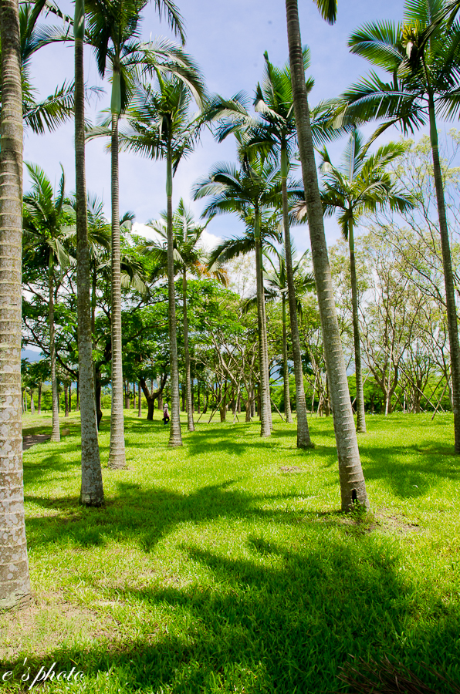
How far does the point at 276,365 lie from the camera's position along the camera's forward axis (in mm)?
33000

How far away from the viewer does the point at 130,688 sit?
7.63 ft

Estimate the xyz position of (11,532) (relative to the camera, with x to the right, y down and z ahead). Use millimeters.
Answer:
(-1979, 1679, 3285)

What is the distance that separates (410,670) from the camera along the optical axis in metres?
2.17

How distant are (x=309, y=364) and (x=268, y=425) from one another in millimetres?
23251

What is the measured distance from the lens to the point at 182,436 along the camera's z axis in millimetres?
16234

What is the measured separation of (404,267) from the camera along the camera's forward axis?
850 inches

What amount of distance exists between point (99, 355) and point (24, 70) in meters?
11.0

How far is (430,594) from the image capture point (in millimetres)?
3205

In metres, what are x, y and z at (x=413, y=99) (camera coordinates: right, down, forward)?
(4.90, -6.63, 9.71)

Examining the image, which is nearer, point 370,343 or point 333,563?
point 333,563

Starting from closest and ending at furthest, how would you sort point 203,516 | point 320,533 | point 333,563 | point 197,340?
1. point 333,563
2. point 320,533
3. point 203,516
4. point 197,340

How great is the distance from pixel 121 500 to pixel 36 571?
2860mm

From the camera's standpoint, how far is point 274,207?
15695mm

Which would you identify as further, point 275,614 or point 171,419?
point 171,419

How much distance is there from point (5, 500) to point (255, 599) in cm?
242

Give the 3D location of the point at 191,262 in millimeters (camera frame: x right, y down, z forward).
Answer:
(-2067, -4483, 19266)

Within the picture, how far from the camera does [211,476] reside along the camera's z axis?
818 cm

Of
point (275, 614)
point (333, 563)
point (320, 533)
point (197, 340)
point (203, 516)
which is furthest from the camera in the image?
point (197, 340)

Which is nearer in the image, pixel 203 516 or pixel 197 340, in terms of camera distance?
pixel 203 516

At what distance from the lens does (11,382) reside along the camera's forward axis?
3.42m

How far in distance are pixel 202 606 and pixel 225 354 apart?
2410cm

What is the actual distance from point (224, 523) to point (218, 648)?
2.54 metres
